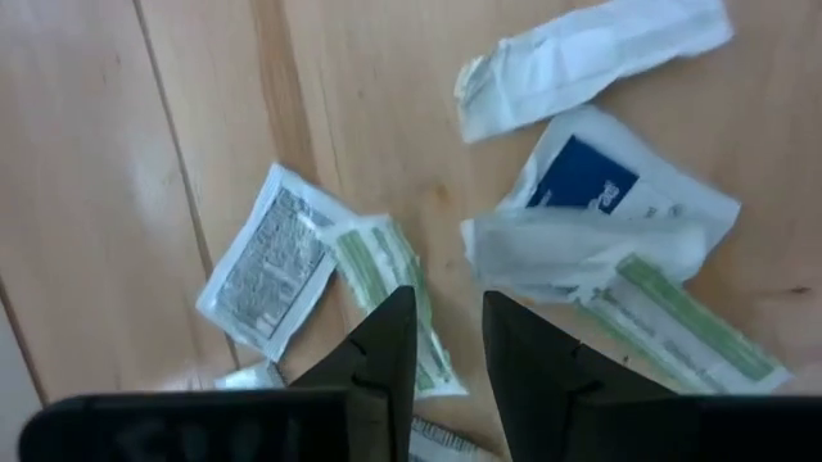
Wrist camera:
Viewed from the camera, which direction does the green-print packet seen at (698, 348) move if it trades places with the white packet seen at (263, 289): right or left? left
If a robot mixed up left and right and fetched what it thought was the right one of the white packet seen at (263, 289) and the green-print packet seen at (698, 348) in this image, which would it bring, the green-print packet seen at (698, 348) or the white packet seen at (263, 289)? the white packet
